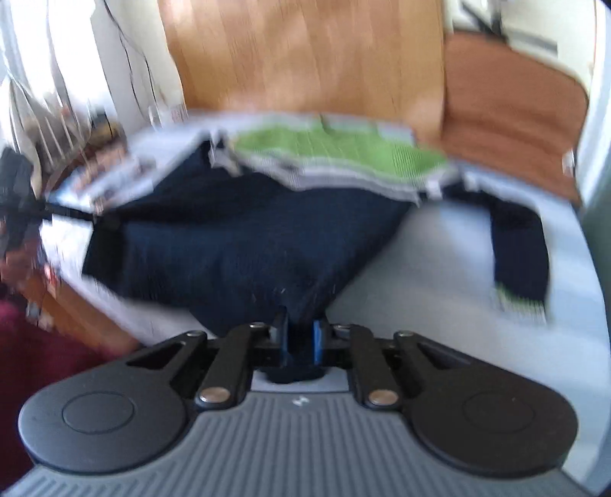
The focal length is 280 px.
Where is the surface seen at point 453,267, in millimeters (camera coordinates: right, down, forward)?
(171, 18, 283)

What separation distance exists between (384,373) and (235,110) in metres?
0.784

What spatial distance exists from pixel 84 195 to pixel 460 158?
90.2 cm

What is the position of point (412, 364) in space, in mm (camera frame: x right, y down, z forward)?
(31, 31, 68)

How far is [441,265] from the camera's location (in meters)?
0.288

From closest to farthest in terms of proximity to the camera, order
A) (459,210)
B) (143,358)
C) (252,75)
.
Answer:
(143,358) < (459,210) < (252,75)

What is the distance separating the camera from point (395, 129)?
0.521 meters

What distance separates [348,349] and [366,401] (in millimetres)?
30

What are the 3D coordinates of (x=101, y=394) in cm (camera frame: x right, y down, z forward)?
(-4.6, 3.3, 4.8)

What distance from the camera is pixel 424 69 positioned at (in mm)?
408

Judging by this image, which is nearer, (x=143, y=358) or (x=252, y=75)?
(x=143, y=358)

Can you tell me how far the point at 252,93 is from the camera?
635 mm

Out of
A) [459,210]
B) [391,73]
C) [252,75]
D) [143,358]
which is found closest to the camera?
[143,358]

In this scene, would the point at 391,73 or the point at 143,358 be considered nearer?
the point at 143,358

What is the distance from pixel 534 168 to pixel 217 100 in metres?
0.791

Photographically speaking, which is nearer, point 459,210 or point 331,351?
point 331,351

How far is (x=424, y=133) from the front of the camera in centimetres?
49.8

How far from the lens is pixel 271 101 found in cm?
62.8

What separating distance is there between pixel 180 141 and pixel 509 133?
771 millimetres

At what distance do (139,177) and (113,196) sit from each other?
77 mm

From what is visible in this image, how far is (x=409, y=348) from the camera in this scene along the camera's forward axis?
77 mm

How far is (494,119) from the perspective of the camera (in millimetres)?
392

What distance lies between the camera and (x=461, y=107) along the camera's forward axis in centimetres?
41.8
